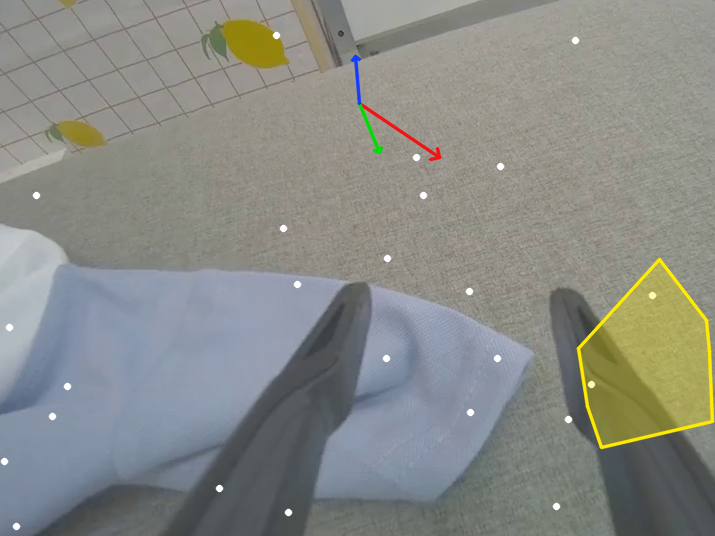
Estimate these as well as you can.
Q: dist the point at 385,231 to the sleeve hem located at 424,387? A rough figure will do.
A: 8 cm or so.
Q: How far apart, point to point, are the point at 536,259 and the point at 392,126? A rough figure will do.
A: Just about 12 cm.
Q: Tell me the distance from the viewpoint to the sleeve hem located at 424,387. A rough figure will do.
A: It's about 15 cm away.
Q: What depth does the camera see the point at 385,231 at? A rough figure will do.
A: Somewhere near 20 cm.
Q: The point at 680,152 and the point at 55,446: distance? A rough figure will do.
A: Best guess: 26 cm.
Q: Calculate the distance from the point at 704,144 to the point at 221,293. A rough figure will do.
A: About 22 cm.
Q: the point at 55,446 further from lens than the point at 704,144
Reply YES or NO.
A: NO
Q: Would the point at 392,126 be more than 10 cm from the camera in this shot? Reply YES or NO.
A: YES
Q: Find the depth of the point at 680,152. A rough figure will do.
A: The point at 680,152 sits about 18 cm away.
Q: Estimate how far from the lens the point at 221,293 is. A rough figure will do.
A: 18 cm, roughly.
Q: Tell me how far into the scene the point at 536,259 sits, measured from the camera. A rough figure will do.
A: 17 cm, roughly.
